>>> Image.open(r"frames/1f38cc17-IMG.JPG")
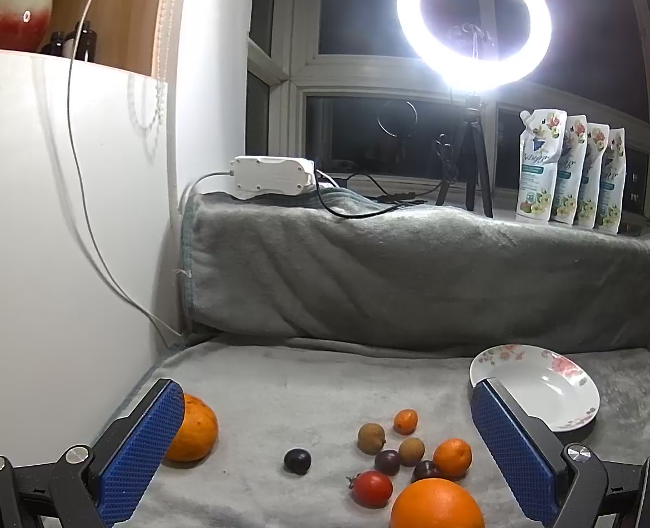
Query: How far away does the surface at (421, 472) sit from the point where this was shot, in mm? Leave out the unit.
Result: 249
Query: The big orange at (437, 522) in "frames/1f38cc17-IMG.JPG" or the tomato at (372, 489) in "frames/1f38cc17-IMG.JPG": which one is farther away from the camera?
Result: tomato
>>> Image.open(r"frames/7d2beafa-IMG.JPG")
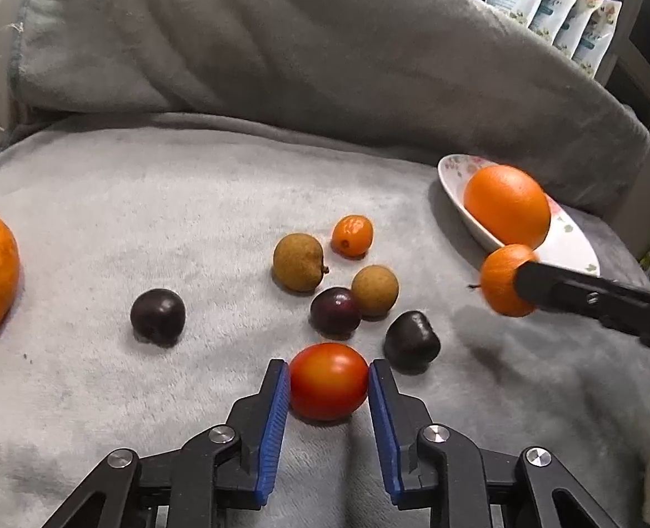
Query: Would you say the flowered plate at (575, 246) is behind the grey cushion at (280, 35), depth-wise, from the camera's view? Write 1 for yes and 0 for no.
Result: 1
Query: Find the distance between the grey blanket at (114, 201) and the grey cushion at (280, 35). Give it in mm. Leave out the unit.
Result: 181
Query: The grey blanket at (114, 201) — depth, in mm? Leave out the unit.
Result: 187
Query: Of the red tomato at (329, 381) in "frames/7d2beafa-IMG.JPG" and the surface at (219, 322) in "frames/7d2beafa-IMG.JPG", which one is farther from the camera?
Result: surface at (219, 322) in "frames/7d2beafa-IMG.JPG"
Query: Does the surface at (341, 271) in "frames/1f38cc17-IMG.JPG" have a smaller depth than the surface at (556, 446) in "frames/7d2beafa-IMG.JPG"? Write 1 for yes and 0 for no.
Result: 0
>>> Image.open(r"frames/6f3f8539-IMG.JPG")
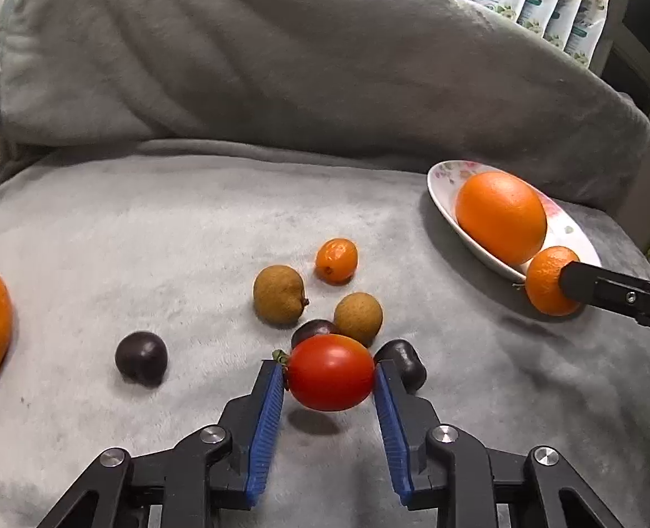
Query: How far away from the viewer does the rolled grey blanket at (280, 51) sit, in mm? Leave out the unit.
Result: 233
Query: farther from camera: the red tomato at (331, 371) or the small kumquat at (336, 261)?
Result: small kumquat
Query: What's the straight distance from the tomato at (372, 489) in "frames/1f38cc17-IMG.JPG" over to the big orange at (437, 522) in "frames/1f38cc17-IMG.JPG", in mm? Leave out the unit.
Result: 74
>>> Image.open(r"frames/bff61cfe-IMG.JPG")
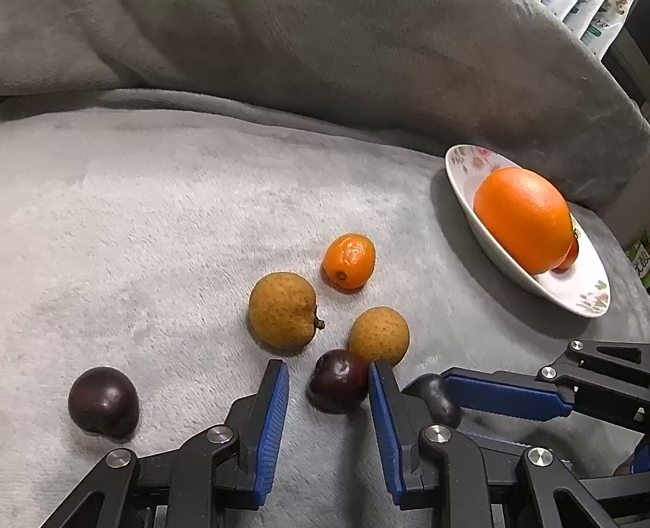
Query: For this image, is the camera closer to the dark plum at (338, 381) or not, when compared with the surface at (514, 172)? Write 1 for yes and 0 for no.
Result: 1
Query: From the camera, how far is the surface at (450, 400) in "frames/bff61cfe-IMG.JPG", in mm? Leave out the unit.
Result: 117
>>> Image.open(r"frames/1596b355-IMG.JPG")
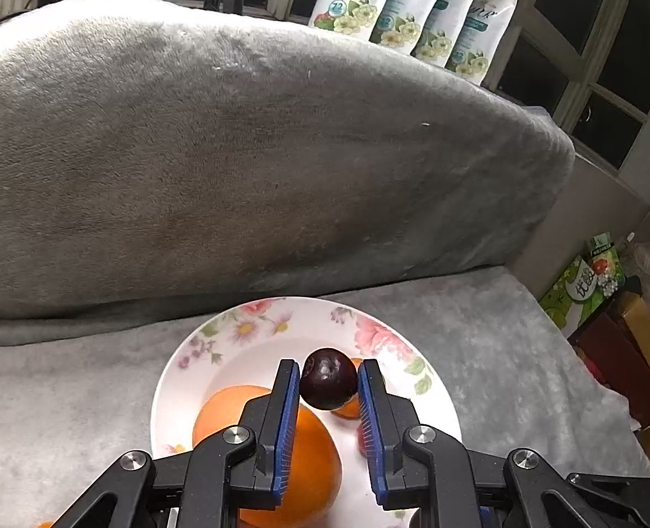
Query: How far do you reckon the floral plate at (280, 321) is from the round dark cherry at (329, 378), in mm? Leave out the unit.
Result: 111
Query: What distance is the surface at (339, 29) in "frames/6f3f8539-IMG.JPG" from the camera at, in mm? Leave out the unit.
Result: 223
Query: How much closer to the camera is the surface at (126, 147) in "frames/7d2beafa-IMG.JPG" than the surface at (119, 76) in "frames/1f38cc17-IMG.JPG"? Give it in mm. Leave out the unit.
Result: 67
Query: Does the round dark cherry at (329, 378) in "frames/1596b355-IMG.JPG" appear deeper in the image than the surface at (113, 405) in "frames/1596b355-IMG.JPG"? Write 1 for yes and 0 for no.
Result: 0
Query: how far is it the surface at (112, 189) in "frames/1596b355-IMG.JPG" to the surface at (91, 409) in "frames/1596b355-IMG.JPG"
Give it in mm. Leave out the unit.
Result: 129
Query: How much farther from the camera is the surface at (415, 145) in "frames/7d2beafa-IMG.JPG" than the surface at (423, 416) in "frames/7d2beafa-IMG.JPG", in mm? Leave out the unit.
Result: 245
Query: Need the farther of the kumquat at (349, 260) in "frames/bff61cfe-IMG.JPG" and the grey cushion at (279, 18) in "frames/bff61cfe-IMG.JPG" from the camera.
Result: grey cushion
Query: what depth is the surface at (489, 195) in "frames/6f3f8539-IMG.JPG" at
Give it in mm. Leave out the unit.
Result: 216
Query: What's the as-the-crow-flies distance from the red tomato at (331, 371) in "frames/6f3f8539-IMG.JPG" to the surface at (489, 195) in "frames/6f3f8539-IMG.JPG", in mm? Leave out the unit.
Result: 174
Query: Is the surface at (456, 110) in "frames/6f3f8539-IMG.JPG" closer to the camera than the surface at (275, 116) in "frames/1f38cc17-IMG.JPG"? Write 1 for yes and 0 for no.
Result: 1
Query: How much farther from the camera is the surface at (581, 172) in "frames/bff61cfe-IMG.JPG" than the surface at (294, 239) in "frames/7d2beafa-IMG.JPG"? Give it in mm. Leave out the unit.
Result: 185
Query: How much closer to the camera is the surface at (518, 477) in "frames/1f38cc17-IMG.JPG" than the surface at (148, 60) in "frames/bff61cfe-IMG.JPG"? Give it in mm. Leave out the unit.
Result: 118
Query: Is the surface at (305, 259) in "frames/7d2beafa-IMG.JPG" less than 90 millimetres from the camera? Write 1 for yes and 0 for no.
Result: 0
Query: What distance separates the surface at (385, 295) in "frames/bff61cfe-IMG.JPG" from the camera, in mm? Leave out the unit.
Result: 166
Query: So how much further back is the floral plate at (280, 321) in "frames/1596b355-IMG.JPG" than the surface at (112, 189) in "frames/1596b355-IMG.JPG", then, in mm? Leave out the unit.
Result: 84
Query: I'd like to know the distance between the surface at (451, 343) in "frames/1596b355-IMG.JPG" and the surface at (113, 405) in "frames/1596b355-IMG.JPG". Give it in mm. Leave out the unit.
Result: 267
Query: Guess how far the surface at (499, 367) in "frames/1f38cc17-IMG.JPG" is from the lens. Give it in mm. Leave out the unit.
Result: 395
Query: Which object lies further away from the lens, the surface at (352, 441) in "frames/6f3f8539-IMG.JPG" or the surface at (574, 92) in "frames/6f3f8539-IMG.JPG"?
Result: surface at (574, 92) in "frames/6f3f8539-IMG.JPG"
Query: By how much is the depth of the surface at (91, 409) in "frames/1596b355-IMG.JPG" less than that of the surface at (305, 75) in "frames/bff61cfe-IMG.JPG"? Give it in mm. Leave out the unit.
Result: 64
